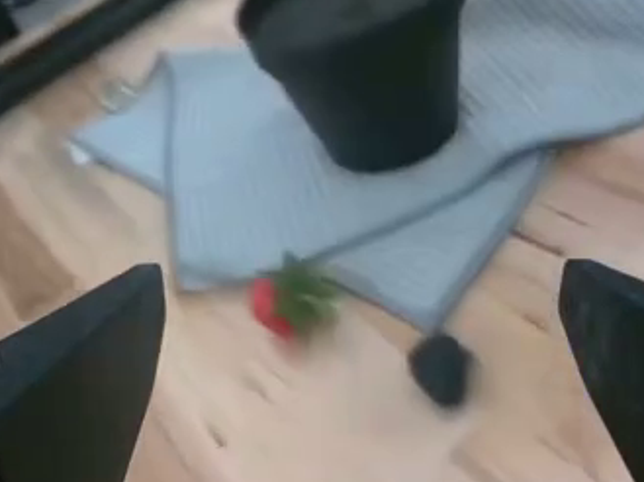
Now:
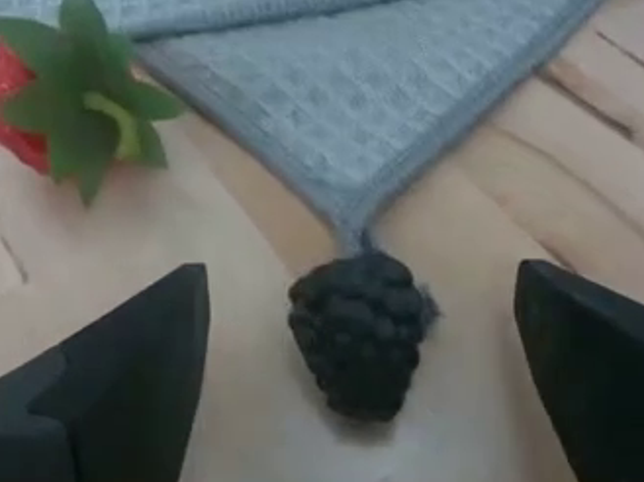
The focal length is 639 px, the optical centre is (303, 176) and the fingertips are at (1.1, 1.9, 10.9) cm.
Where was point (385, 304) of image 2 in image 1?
[447, 355]
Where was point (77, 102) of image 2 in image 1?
[294, 300]
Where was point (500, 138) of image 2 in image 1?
[497, 270]
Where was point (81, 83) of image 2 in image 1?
[295, 290]
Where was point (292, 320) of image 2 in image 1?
[409, 371]
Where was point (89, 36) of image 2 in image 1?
[296, 269]
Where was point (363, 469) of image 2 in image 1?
[454, 429]
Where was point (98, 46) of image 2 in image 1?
[302, 272]
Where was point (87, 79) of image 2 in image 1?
[297, 288]
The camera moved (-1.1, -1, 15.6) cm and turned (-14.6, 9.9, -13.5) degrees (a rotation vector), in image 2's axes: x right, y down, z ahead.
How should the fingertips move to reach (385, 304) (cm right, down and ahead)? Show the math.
In image 1: (447, 355)
Lens distortion: small
Without the rotation = (447, 355) rotated by (14.6, -9.9, 13.5) degrees = (307, 201)
Parallax in y = 201 − 304 = -103 px
Pixels from centre = 201 − 176 = 25 px
Depth = (focal length × move down − pixels from centre × move ahead) ÷ parallax = (639 × (-1) − 25 × 15.6) ÷ (-103) = (-639 − 390) ÷ (-103) = -1029 ÷ (-103) = 10.0 cm
Right of the camera = (x − centre x) × depth ÷ focal length = (385 − 303) × 10.0 ÷ 639 = 1.3 cm
Down from the camera = (y − centre y) × depth ÷ focal length = (304 − 176) × 10.0 ÷ 639 = 2.0 cm
From the fingertips = (right, down, depth) − fingertips = (1.3, 2.0, 10.0) − (1.1, 1.9, 10.9) = (0.2, 0.1, -0.9) cm
Between the fingers? yes
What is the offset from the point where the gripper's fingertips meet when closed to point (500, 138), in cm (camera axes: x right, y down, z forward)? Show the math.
In image 1: (497, 270)
Lens distortion: small
Without the rotation = (497, 270) rotated by (14.6, -9.9, 13.5) degrees = (373, 135)
Parallax in x = 373 − 500 = -127 px
Pixels from centre = 373 − 303 = 70 px
Depth = (focal length × move right − pixels from centre × move ahead) ÷ parallax = (639 × (-1.1) − 70 × 15.6) ÷ (-127) = (-702.9 − 1092) ÷ (-127) = -1794.9 ÷ (-127) = 14.1 cm
Right of the camera = (x − centre x) × depth ÷ focal length = (500 − 303) × 14.1 ÷ 639 = 4.3 cm
Down from the camera = (y − centre y) × depth ÷ focal length = (138 − 176) × 14.1 ÷ 639 = -0.8 cm
From the fingertips = (right, down, depth) − fingertips = (4.3, -0.8, 14.1) − (1.1, 1.9, 10.9) = (3.2, -2.7, 3.2) cm
Between the fingers? no
